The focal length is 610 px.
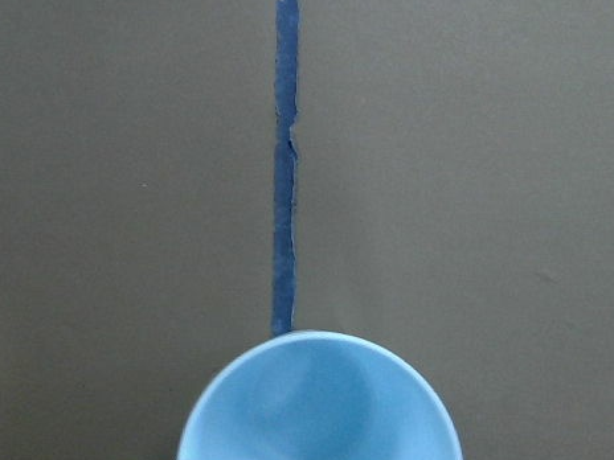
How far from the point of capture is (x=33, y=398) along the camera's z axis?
247 mm

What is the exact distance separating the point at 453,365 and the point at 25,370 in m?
0.17

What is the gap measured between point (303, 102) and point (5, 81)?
12.7 centimetres

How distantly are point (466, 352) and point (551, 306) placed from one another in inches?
1.55

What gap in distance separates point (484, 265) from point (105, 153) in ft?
0.54

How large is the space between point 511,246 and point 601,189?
0.04 metres

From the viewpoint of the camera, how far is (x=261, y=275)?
0.25 m

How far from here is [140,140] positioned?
0.25 m

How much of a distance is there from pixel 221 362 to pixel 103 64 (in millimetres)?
135

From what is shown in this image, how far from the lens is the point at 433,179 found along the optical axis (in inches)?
10.11

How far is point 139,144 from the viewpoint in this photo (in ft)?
0.83

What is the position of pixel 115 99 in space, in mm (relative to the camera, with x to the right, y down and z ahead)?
(-81, -55, 252)

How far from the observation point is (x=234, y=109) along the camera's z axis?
0.834 ft

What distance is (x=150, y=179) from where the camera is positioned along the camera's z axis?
25.2cm

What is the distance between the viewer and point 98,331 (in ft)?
0.82

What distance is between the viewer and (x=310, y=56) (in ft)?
0.84

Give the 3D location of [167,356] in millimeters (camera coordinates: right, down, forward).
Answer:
(-57, 52, 250)

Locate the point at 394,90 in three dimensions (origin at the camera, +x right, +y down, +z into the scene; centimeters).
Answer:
(3.7, -5.9, 25.7)
